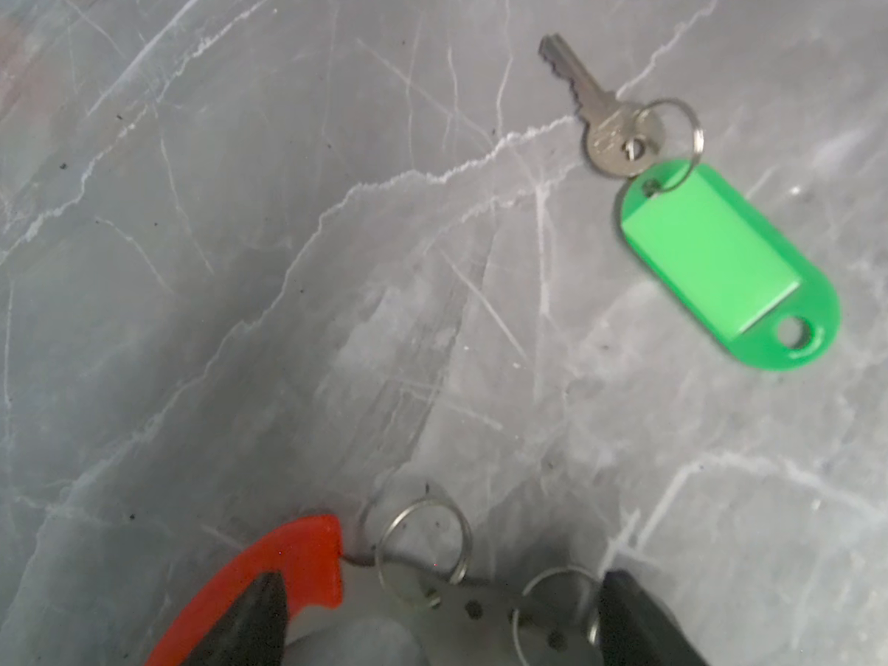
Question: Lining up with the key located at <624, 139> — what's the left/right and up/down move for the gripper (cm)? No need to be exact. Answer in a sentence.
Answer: Move the gripper 4 centimeters to the right and 7 centimeters up.

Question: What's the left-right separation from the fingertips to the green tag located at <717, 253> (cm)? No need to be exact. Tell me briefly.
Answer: About 6 centimeters to the right.

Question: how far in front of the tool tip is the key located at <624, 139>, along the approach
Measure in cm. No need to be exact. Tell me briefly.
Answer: 5 centimeters in the pointing direction.

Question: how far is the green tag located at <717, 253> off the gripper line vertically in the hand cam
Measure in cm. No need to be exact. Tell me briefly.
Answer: Should be 5 centimeters up.

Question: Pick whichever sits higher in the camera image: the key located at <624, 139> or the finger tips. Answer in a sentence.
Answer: In the camera image, the key located at <624, 139> appears higher than the finger tips.

